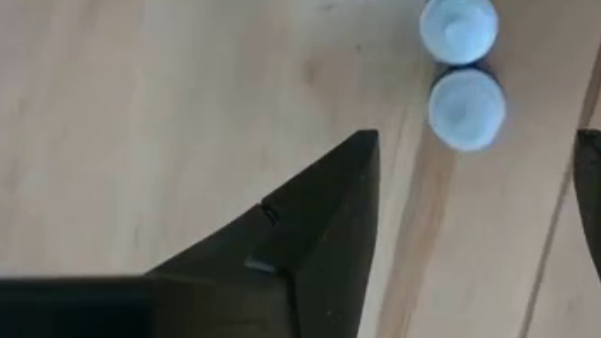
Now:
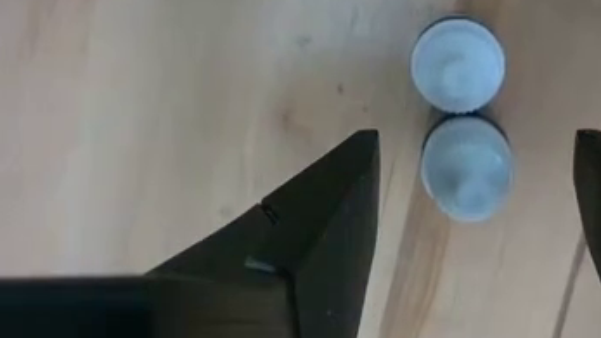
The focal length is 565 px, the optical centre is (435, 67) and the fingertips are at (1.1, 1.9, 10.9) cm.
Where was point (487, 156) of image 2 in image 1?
[484, 100]
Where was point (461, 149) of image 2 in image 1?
[461, 96]
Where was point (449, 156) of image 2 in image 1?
[451, 101]
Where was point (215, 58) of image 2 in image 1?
[251, 23]
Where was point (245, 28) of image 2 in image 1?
out of view
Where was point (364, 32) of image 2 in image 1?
out of view
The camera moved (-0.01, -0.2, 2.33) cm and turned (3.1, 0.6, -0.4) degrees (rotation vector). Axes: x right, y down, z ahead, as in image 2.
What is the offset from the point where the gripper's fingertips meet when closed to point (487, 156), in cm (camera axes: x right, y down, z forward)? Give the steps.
In image 1: (484, 100)
Lens distortion: small
With the camera's turn undone = (484, 100) rotated by (-3.1, -0.6, 0.4) degrees = (478, 131)
Disparity in y = 131 - 156 = -25 px
Pixels from centre = 131 - 67 = 64 px
Depth = (focal length * move down - pixels from centre * move ahead) / disparity = (565 * (-0.2) - 64 * 2.33) / (-25) = (-113 - 149.12) / (-25) = -262.12 / (-25) = 10.5 cm
Right of the camera = (x - centre x) * depth / focal length = (487 - 435) * 10.5 / 565 = 1.0 cm
Down from the camera = (y - centre y) * depth / focal length = (156 - 67) * 10.5 / 565 = 1.7 cm
Offset = (right, down, depth) - fingertips = (1.0, 1.7, 10.5) - (1.1, 1.9, 10.9) = (-0.1, -0.2, -0.4) cm
Between the fingers? yes
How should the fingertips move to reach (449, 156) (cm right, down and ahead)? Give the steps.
In image 1: (451, 101)
Lens distortion: small
With the camera's turn undone = (451, 101) rotated by (-3.1, -0.6, 0.4) degrees = (445, 132)
Disparity in y = 132 - 156 = -24 px
Pixels from centre = 132 - 67 = 65 px
Depth = (focal length * move down - pixels from centre * move ahead) / disparity = (565 * (-0.2) - 65 * 2.33) / (-24) = (-113 - 151.45) / (-24) = -264.45 / (-24) = 11.0 cm
Right of the camera = (x - centre x) * depth / focal length = (449 - 435) * 11.0 / 565 = 0.3 cm
Down from the camera = (y - centre y) * depth / focal length = (156 - 67) * 11.0 / 565 = 1.7 cm
Offset = (right, down, depth) - fingertips = (0.3, 1.7, 11.0) - (1.1, 1.9, 10.9) = (-0.8, -0.2, 0.1) cm
Between the fingers? yes
